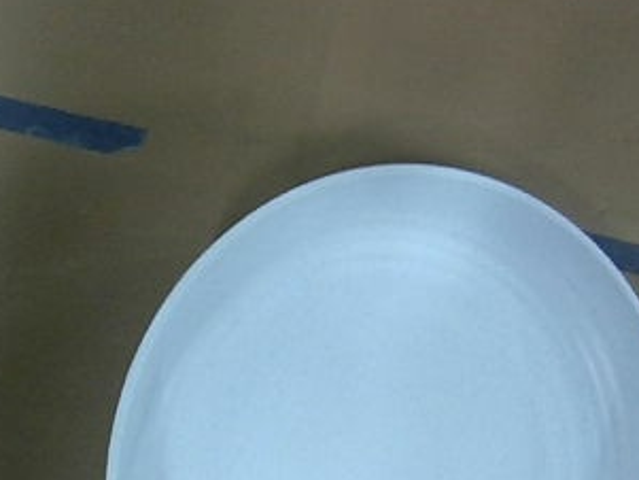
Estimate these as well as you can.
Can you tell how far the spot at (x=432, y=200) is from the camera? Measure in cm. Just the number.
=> 31.8
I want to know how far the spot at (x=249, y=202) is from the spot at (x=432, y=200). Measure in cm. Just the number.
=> 5.8
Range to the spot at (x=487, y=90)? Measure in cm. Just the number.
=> 33.9
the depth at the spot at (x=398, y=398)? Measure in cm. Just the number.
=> 34.2
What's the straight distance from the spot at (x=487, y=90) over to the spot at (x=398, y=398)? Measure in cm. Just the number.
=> 10.6
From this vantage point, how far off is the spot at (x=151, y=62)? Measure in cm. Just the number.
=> 31.3
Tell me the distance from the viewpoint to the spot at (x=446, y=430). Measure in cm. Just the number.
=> 34.7
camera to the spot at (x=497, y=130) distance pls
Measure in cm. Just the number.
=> 34.1
